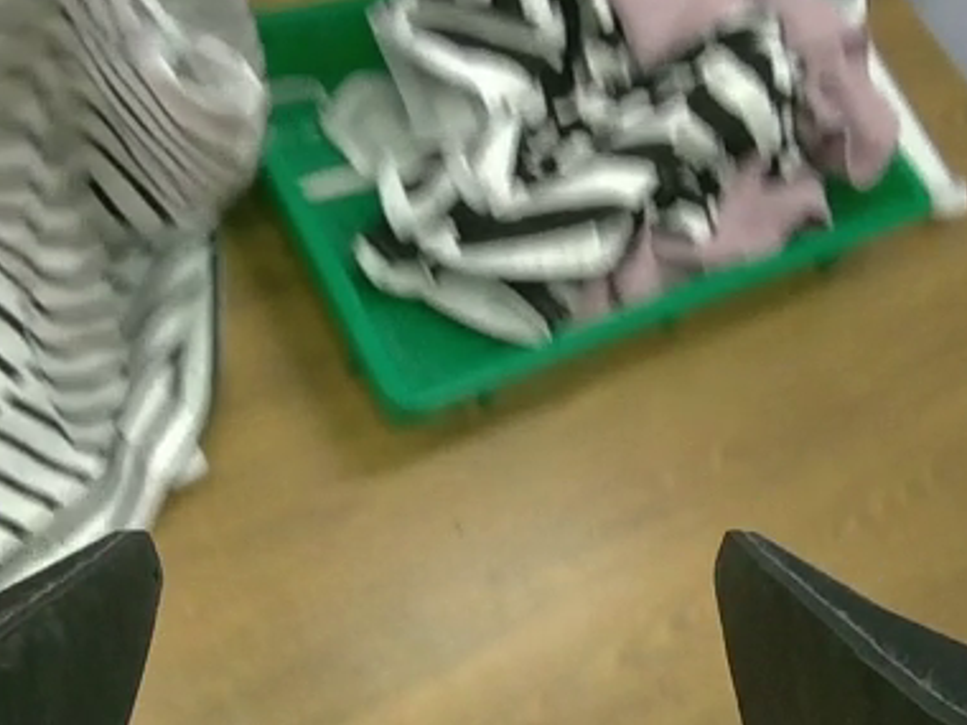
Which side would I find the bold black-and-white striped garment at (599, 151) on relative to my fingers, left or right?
Right.
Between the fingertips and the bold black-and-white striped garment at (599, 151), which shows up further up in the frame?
The bold black-and-white striped garment at (599, 151).
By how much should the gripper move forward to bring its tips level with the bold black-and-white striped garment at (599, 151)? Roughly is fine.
0.36 m.
